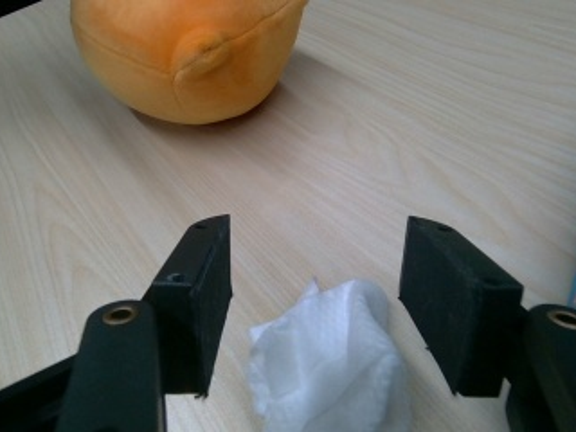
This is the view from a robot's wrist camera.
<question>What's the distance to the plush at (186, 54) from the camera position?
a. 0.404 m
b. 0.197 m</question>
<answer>b.</answer>
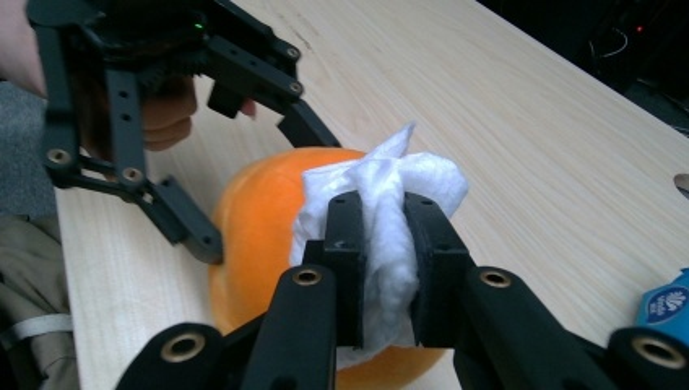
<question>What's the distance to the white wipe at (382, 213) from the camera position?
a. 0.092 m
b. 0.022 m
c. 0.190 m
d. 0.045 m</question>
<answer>a.</answer>
